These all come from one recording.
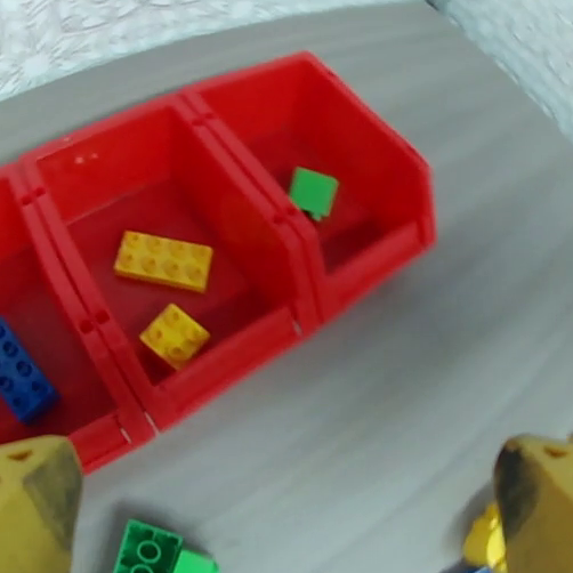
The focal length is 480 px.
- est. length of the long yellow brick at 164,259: 0.06 m.
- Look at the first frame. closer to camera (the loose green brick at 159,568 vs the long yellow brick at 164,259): The loose green brick.
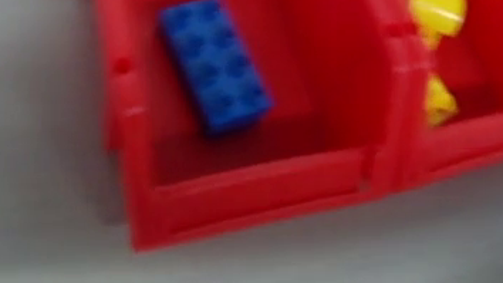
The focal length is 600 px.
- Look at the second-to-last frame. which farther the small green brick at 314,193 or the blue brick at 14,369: The small green brick.
